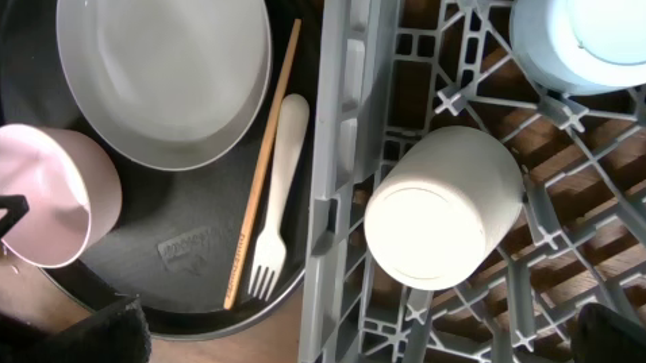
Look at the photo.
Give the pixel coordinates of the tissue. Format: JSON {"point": null}
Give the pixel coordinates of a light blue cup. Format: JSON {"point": [629, 3]}
